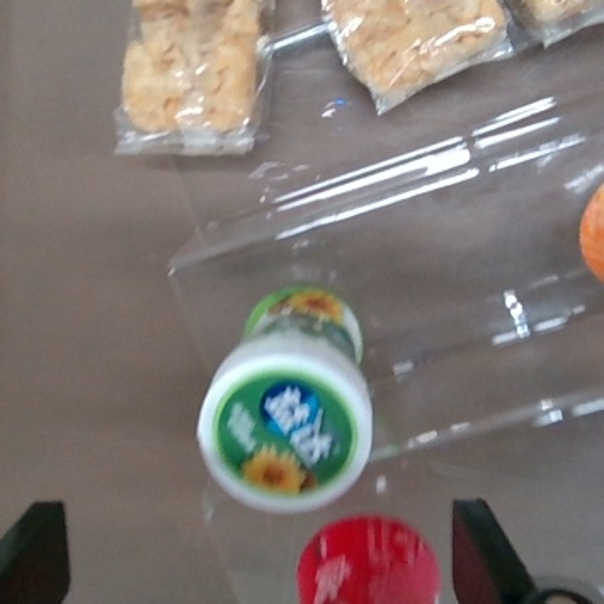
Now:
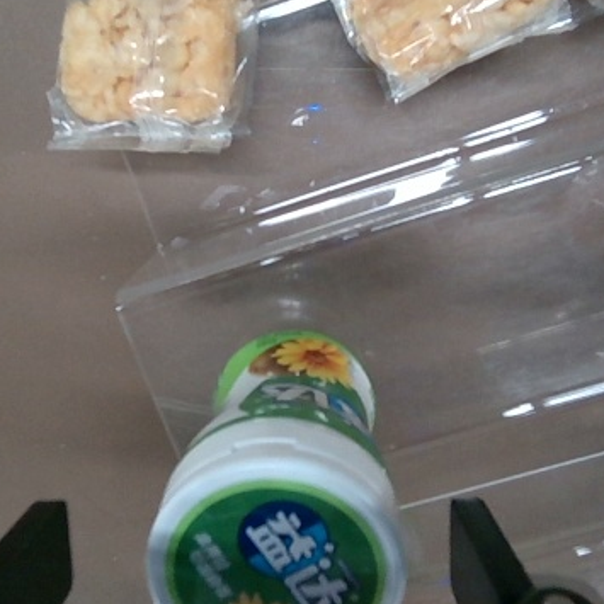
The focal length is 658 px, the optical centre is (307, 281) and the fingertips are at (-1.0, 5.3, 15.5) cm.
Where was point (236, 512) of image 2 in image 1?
[258, 390]
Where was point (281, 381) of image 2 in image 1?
[291, 317]
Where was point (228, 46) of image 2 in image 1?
[251, 73]
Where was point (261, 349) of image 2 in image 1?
[277, 299]
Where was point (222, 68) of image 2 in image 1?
[246, 90]
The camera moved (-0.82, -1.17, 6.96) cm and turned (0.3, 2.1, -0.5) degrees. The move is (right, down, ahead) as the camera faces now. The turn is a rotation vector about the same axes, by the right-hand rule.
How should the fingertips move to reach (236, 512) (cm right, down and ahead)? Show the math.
Same point in image 1: (258, 390)
Lens distortion: small
Corrected for the turn = (258, 390) rotated by (-0.3, -2.1, 0.5) degrees = (233, 393)
Shift in y = 393 - 512 = -119 px
Pixels from centre = 393 - 281 = 112 px
Depth = (focal length * move down - pixels from centre * move ahead) / shift = (658 * (-1.17) - 112 * 6.96) / (-119) = (-769.86 - 779.52) / (-119) = -1549.38 / (-119) = 13.0 cm
Right of the camera = (x - centre x) * depth / focal length = (236 - 307) * 13.0 / 658 = -1.4 cm
Down from the camera = (y - centre y) * depth / focal length = (512 - 281) * 13.0 / 658 = 4.6 cm
Offset = (right, down, depth) - fingertips = (-1.4, 4.6, 13.0) - (-1.0, 5.3, 15.5) = (-0.4, -0.7, -2.5) cm
Would closing now pinch that exact spot? maybe
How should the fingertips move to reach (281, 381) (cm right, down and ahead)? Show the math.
Same point in image 1: (291, 317)
Lens distortion: small
Corrected for the turn = (291, 317) rotated by (-0.3, -2.1, 0.5) degrees = (266, 320)
Shift in y = 320 - 381 = -61 px
Pixels from centre = 320 - 281 = 39 px
Depth = (focal length * move down - pixels from centre * move ahead) / shift = (658 * (-1.17) - 39 * 6.96) / (-61) = (-769.86 - 271.44) / (-61) = -1041.3 / (-61) = 17.1 cm
Right of the camera = (x - centre x) * depth / focal length = (281 - 307) * 17.1 / 658 = -0.7 cm
Down from the camera = (y - centre y) * depth / focal length = (381 - 281) * 17.1 / 658 = 2.6 cm
Offset = (right, down, depth) - fingertips = (-0.7, 2.6, 17.1) - (-1.0, 5.3, 15.5) = (0.3, -2.7, 1.6) cm
Would closing now pinch that exact spot? no
